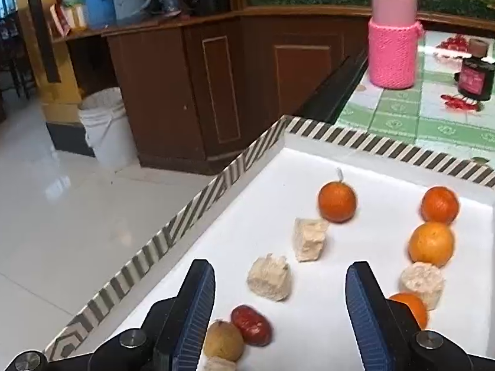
> Suppose a caption reads 'the glossy red date located at (251, 325) appears on the right side of the pink knitted sleeve located at (394, 47)'. Is the caption in error?
yes
> Suppose the pale round slice located at (423, 285) stays put and the beige chunk located at (270, 277) gets nudged away from it. Seen from the camera, does the beige chunk located at (270, 277) slide left or right?
left
> Cutting a taut straight cable from the camera to each object, which object, the pale round slice located at (423, 285) or the pink knitted sleeve located at (394, 47), gets the longer cable?
the pink knitted sleeve
> If the image is cropped to the columns between its right edge and the pink knitted sleeve located at (394, 47)'s center, is the glossy red date located at (251, 325)'s center inside the crop?
no
> If the beige chunk located at (270, 277) were perfectly sharp in this shot, would any blur on the pink knitted sleeve located at (394, 47) come from it being in front of the focus or behind the focus?
behind the focus
> Always grabbing the leftmost remaining item in view, which of the beige chunk located at (270, 277) or the pale round slice located at (423, 285) gets picked second?
the pale round slice
